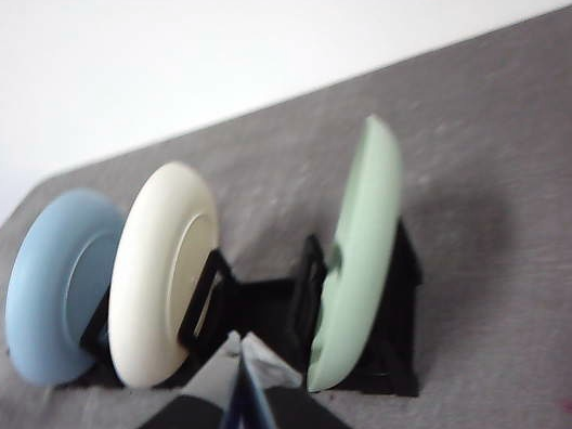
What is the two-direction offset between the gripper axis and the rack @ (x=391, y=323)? 9.9 cm to the right; 8.7 cm down.
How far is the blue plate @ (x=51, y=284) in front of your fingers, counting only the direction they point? 27.2 cm.
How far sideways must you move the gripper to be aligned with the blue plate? 16.5 cm to the left.
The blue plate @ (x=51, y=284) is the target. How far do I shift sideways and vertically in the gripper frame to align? 16.5 cm to the left; 10.5 cm down.
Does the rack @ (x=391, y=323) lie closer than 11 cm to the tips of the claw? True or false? False.
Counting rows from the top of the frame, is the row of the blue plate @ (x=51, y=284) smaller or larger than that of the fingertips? Smaller.
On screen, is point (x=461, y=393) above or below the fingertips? Below.
